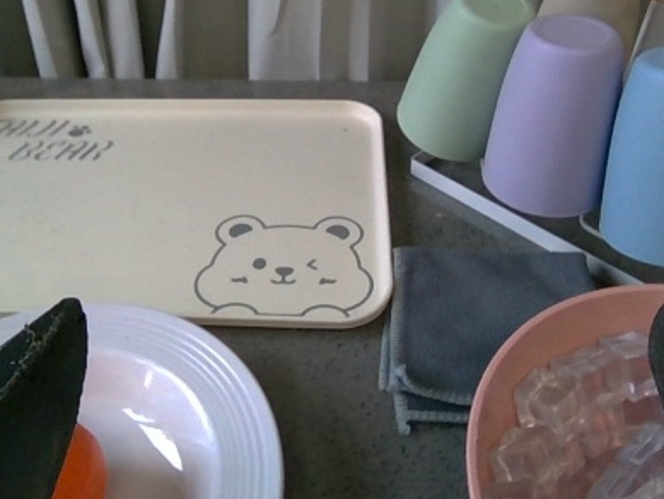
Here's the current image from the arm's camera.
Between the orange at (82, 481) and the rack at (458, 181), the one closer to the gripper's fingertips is the orange.
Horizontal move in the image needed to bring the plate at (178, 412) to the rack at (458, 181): right.
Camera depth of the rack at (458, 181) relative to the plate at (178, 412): farther.
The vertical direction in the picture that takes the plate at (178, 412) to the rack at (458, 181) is up.
